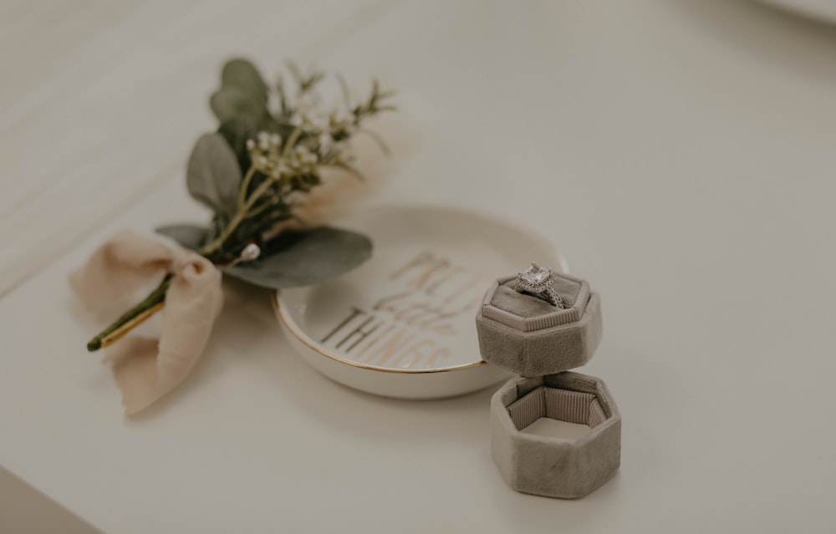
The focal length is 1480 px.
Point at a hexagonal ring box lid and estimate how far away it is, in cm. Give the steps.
Location: (556, 452)
Edge pixels: (491, 417), (619, 450)
Size in pixels = √((619 − 491)² + (450 − 417)²) = 132 px
Physical size ≈ 4.6 cm
Depth = focal length × physical size ÷ size in pixels = 1480 × 4.6 ÷ 132 = 51.6 cm
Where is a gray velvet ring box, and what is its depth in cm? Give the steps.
Location: (549, 389)
Edge pixels: (514, 277), (568, 498)
Size in pixels = √((568 − 514)² + (498 − 277)²) = 228 px
Physical size ≈ 8.0 cm
Depth = focal length × physical size ÷ size in pixels = 1480 × 8.0 ÷ 228 = 51.9 cm
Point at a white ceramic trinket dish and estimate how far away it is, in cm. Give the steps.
Location: (410, 301)
Edge pixels: (308, 361), (536, 231)
Size in pixels = √((536 − 308)² + (361 − 231)²) = 262 px
Physical size ≈ 10.9 cm
Depth = focal length × physical size ÷ size in pixels = 1480 × 10.9 ÷ 262 = 61.6 cm
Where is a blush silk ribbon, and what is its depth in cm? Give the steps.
Location: (180, 312)
Edge pixels: (140, 235), (166, 394)
Size in pixels = √((166 − 140)² + (394 − 235)²) = 161 px
Physical size ≈ 6.5 cm
Depth = focal length × physical size ÷ size in pixels = 1480 × 6.5 ÷ 161 = 59.8 cm
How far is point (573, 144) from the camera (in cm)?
68.6
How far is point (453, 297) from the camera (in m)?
0.613
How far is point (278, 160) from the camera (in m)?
0.616
